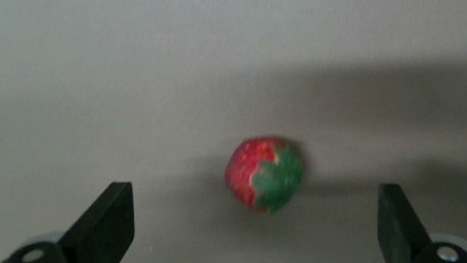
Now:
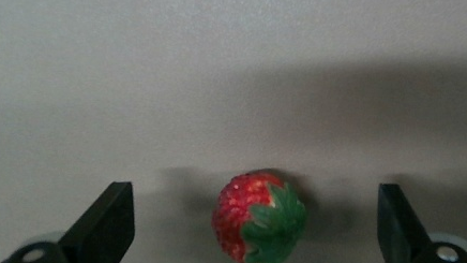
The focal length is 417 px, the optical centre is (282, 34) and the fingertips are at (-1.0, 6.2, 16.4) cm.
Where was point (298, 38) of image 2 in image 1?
[299, 28]
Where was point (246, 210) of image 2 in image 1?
[255, 167]
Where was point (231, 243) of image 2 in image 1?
[242, 189]
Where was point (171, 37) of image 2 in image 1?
[193, 26]
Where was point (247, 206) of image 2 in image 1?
[256, 163]
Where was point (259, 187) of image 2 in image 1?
[266, 148]
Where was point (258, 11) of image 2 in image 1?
[267, 5]
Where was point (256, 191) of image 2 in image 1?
[263, 151]
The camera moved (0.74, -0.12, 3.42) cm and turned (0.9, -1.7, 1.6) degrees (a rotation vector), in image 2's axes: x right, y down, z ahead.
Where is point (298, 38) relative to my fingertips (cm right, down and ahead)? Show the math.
Match in image 1: (299, 28)
Lens distortion: small
With the camera's turn undone = (299, 28) rotated by (-0.9, 1.7, -1.6) degrees = (311, 34)
Disparity in x = 311 - 298 = 13 px
Pixels from centre = 311 - 282 = 29 px
Depth = (focal length · move right - pixels from centre · move ahead) / disparity = (417 · 0.74 - 29 · 3.42) / 13 = (308.58 - 99.18) / 13 = 209.4 / 13 = 16.1 cm
Right of the camera = (x - centre x) · depth / focal length = (298 - 282) · 16.1 / 417 = 0.6 cm
Down from the camera = (y - centre y) · depth / focal length = (38 - 34) · 16.1 / 417 = 0.2 cm
Offset = (right, down, depth) - fingertips = (0.6, 0.2, 16.1) - (-1.0, 6.2, 16.4) = (1.6, -6.0, -0.3) cm
Would closing now pinch that exact spot? no
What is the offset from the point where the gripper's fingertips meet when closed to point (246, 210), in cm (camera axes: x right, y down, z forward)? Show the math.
Match in image 1: (255, 167)
Lens distortion: small
With the camera's turn undone = (255, 167) rotated by (-0.9, 1.7, -1.6) degrees = (271, 175)
Disparity in y = 175 - 210 = -35 px
Pixels from centre = 175 - 34 = 141 px
Depth = (focal length · move down - pixels from centre · move ahead) / disparity = (417 · (-0.12) - 141 · 3.42) / (-35) = (-50.04 - 482.22) / (-35) = -532.26 / (-35) = 15.2 cm
Right of the camera = (x - centre x) · depth / focal length = (246 - 282) · 15.2 / 417 = -1.3 cm
Down from the camera = (y - centre y) · depth / focal length = (210 - 34) · 15.2 / 417 = 6.4 cm
Offset = (right, down, depth) - fingertips = (-1.3, 6.4, 15.2) - (-1.0, 6.2, 16.4) = (-0.3, 0.2, -1.2) cm
Would closing now pinch that exact spot? yes
